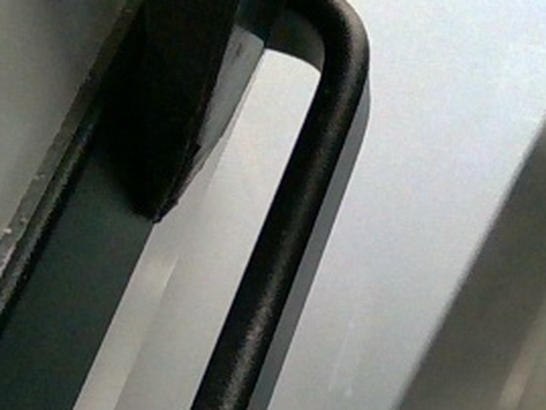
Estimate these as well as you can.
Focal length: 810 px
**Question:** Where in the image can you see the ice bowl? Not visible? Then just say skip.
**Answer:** skip

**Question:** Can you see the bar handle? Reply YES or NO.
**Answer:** YES

